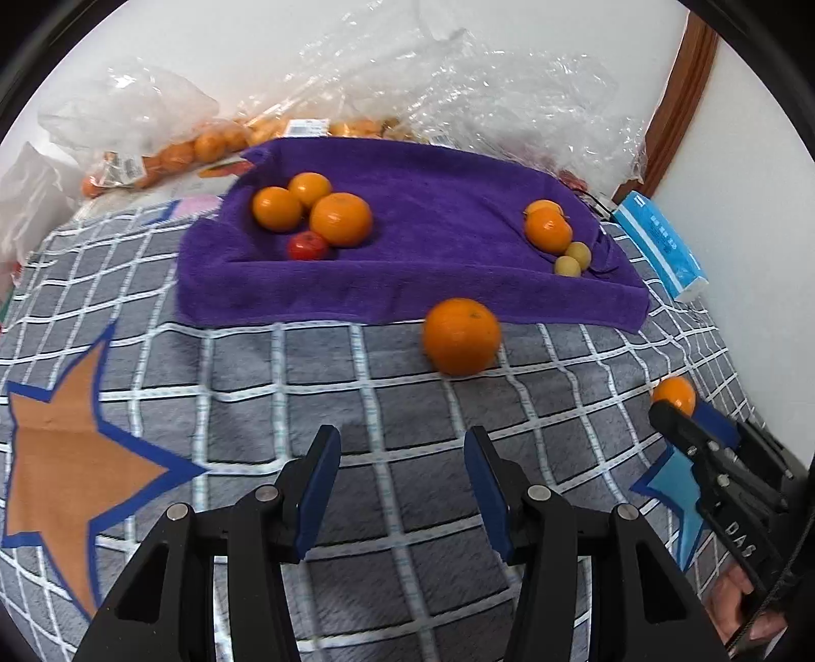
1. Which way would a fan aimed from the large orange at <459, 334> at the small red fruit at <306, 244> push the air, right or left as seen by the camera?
left
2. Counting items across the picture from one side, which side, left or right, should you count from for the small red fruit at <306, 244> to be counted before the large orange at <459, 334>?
left
